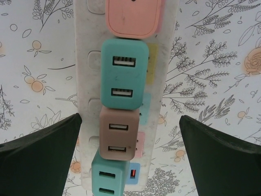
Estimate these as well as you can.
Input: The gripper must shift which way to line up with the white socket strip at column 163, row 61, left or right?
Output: right
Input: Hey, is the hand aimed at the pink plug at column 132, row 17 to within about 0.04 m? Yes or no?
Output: No
